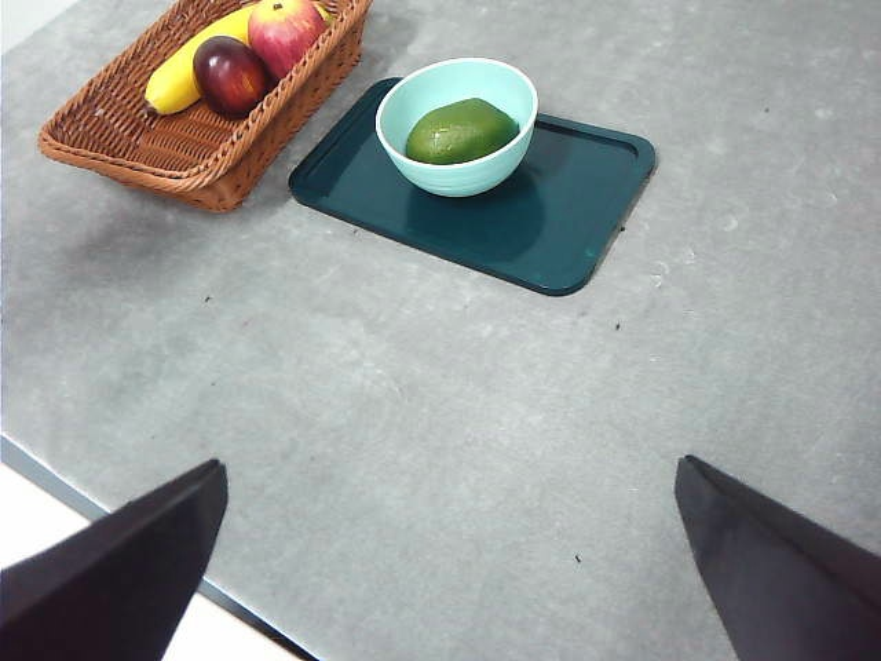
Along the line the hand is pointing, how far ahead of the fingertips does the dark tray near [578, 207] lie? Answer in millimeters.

Estimated 363 millimeters.

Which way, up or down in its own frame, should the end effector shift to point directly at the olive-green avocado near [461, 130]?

Shift up.

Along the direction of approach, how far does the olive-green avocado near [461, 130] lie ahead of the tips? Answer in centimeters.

37.6 centimeters ahead.

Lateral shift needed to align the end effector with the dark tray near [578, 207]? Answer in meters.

Looks like 0.095 meters to the right.

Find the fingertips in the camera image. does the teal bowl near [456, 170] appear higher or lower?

The teal bowl near [456, 170] is higher in the camera image.

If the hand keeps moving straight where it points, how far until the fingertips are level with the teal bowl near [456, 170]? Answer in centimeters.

Still 33.8 centimeters.

